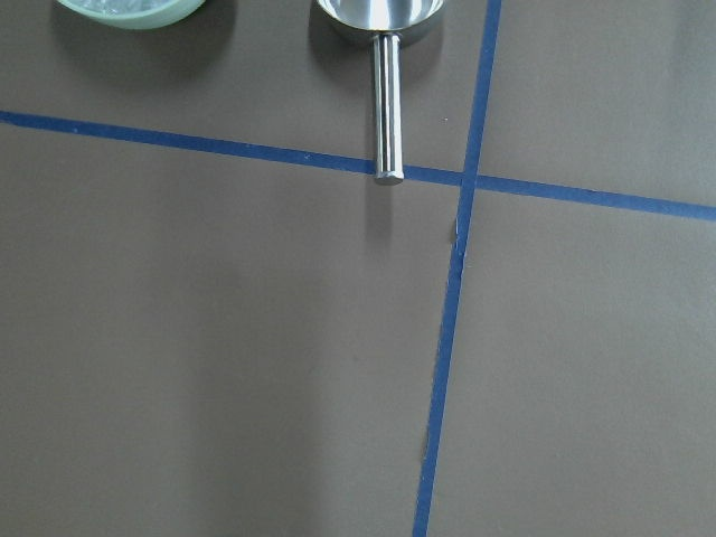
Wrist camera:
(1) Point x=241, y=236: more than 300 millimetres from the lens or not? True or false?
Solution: true
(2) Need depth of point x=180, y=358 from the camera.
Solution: It's about 37.3 centimetres away.
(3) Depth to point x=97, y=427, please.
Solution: 37.2 centimetres, roughly.
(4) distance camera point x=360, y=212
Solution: I'd say 37.3 centimetres.
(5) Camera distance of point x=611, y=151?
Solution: Point x=611, y=151 sits about 37.1 centimetres away.
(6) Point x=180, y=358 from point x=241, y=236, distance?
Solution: Somewhere around 9.8 centimetres.
